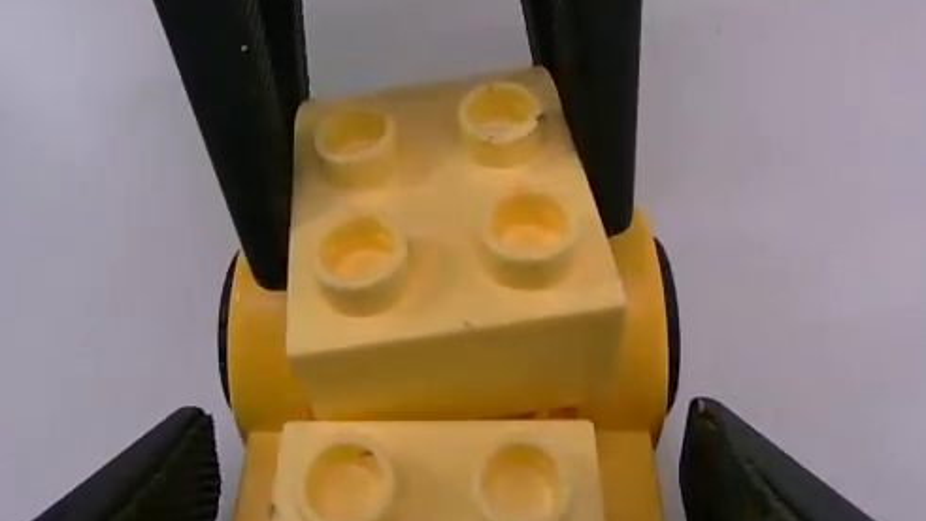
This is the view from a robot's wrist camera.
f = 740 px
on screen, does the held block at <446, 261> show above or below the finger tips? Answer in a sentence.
In the picture, the held block at <446, 261> is above the finger tips.
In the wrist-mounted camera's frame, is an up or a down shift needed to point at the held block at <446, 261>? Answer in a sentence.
Shift up.
